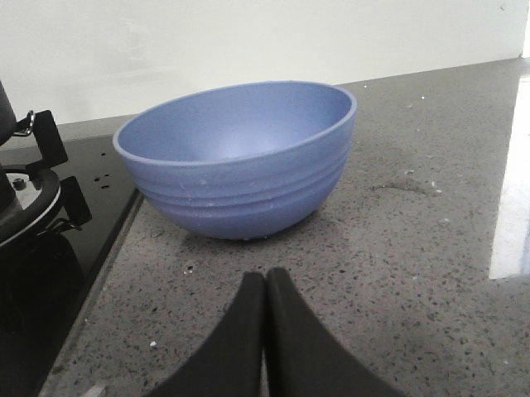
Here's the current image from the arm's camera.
Aligning the claw with the light blue bowl at (238, 161) in the gripper's own frame takes 14 millimetres left and 15 millimetres up.
Along where the gripper points, the separation between its tips and the light blue bowl at (238, 161) is 91 millimetres.
